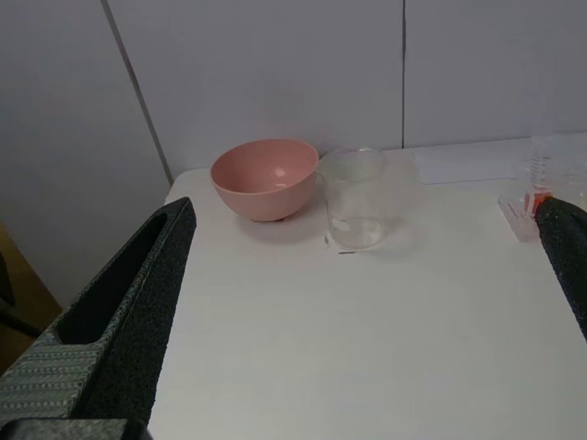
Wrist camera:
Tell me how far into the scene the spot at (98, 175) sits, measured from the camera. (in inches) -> 31.7 in
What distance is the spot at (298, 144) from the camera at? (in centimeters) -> 63.0 cm
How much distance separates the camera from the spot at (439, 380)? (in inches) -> 15.2 in
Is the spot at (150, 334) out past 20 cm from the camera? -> Nope
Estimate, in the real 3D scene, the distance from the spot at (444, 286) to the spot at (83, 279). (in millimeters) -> 884 mm
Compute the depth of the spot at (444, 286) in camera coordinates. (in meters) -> 0.465 m
